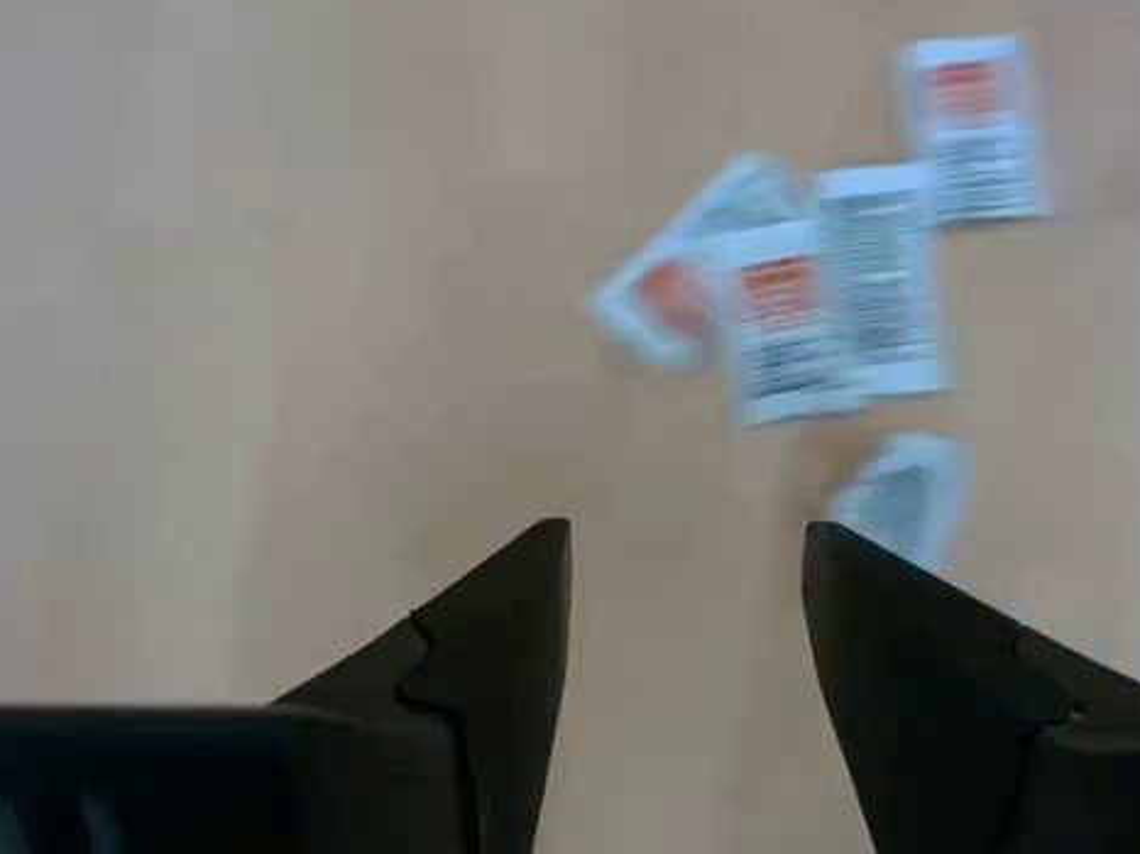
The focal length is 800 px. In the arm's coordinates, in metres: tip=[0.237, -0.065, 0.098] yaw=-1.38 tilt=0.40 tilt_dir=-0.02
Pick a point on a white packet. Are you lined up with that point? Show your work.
White packet: at (967, 94)
Where the gripper would land: (594, 507)
Error right in the picture ≈ 0.107 m
Error up in the picture ≈ 0.119 m
Picture right, in the arm's axes = (cos(yaw), sin(yaw)) = (cos(-1.38), sin(-1.38)) = (0.190, -0.982)
Picture up, in the arm's axes = (-sin(yaw), cos(yaw)) = (0.982, 0.190)
Move = error right × picture right + error up × picture up = 0.107 × (0.190, -0.982) + 0.119 × (0.982, 0.190) = (0.137, -0.082) m
Goal = tip + move = (0.237, -0.065) + (0.137, -0.082) = (0.374, -0.147) m
Length of the move = √(0.137² + (-0.082)²) = 0.160 m
Lined up (within 0.02 m)? 0.160 ≥ 0.02, so no
